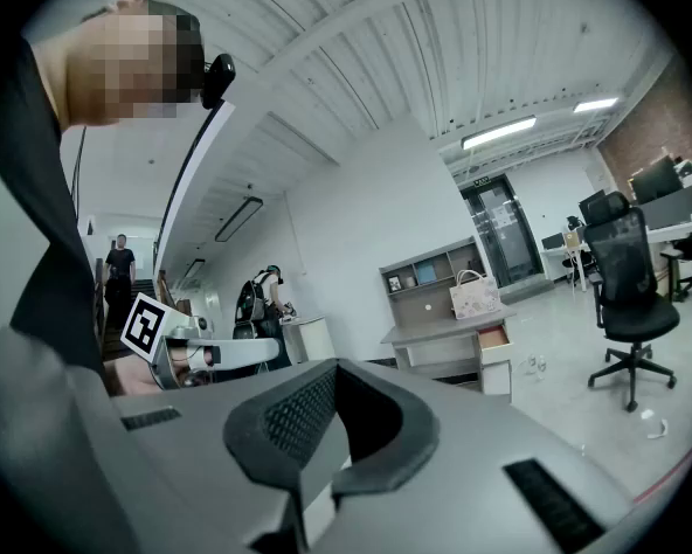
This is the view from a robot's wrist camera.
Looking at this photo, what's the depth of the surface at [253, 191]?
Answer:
The surface at [253, 191] sits about 2.159 metres away.
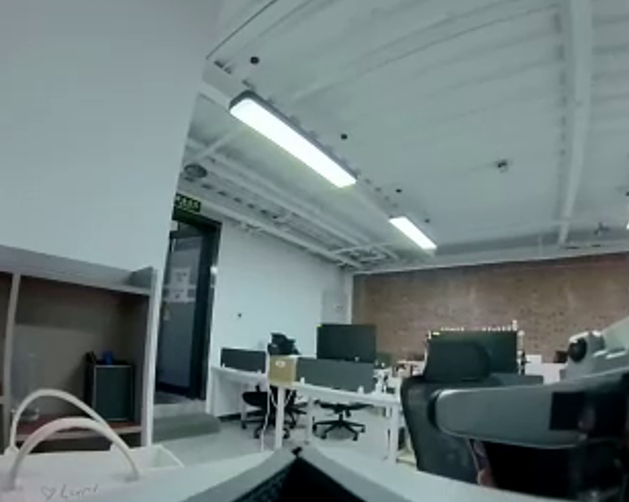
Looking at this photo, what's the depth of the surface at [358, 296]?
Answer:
The surface at [358, 296] sits about 5.205 metres away.
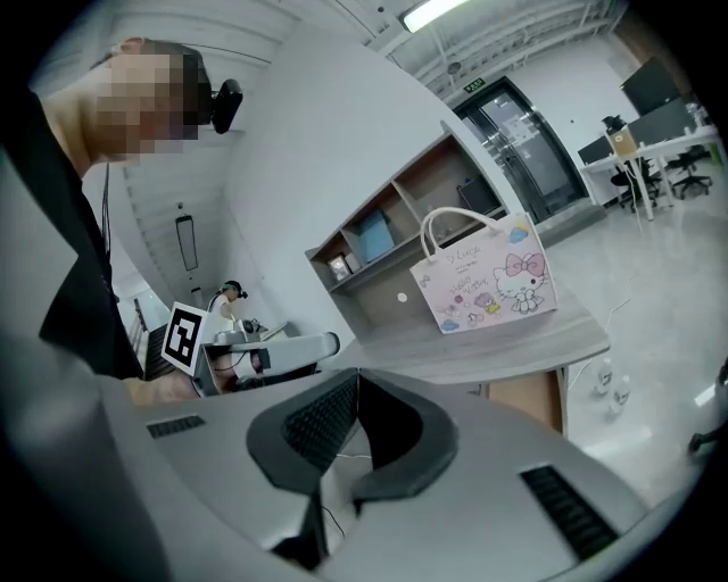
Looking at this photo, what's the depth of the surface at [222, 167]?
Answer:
The surface at [222, 167] sits about 1.348 metres away.
